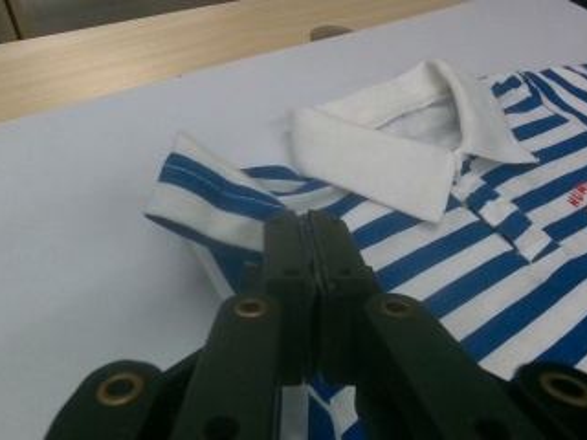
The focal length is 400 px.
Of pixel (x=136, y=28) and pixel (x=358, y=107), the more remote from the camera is pixel (x=136, y=28).
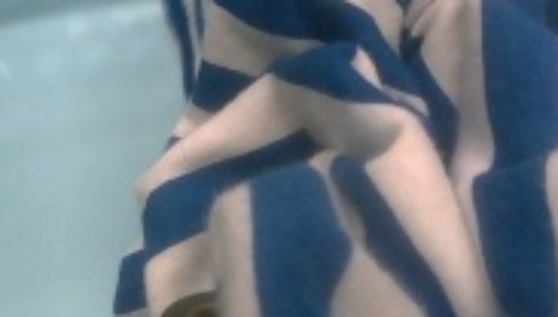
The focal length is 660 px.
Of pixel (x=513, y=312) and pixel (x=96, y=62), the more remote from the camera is pixel (x=96, y=62).
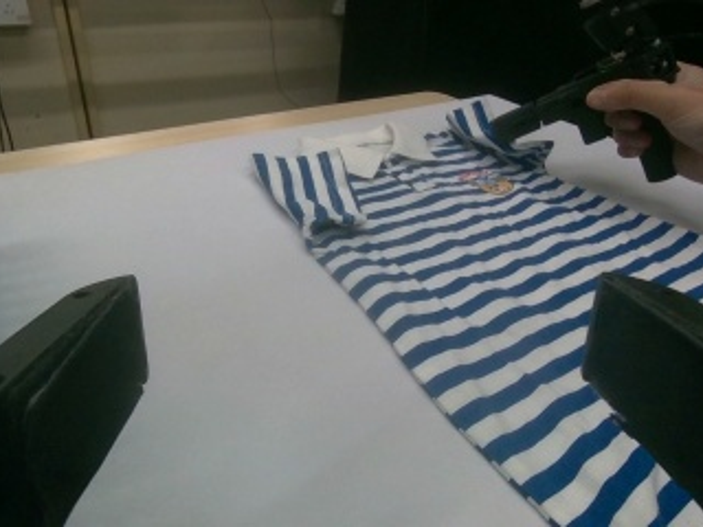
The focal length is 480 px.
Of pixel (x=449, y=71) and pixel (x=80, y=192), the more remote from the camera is pixel (x=449, y=71).
